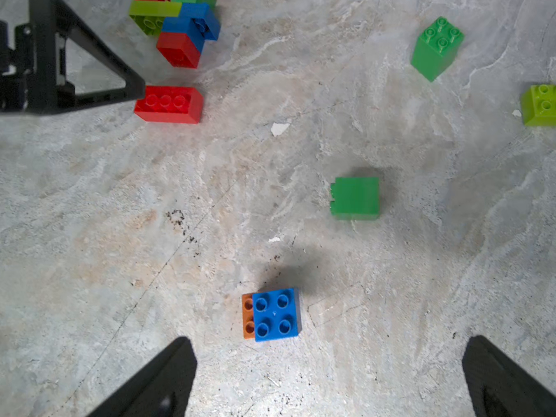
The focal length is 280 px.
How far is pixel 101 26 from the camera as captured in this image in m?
0.400

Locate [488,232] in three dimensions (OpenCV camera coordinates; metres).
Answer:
(0.199, 0.022, 0.234)

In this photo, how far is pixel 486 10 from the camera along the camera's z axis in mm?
275

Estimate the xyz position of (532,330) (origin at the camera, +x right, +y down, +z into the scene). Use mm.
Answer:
(219, 99, 211)

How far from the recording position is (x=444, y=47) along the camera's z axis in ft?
0.776

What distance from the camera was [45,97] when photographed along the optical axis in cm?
18.4

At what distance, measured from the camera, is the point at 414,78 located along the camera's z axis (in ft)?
0.921

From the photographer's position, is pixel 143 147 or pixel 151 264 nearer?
pixel 151 264

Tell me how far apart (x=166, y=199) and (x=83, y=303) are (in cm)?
12.3

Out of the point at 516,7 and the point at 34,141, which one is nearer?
the point at 516,7

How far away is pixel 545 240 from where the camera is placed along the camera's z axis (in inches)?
8.65

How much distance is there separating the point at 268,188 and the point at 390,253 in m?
0.138

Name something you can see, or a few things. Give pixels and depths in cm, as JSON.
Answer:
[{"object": "orange brick", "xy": [248, 317], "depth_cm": 23.4}, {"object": "blue brick", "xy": [275, 320], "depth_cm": 21.2}]

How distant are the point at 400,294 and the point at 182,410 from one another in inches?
8.03

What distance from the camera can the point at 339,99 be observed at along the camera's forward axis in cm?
29.8

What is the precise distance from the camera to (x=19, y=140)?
0.388 m

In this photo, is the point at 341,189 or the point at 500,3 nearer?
the point at 341,189

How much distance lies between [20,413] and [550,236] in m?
0.517
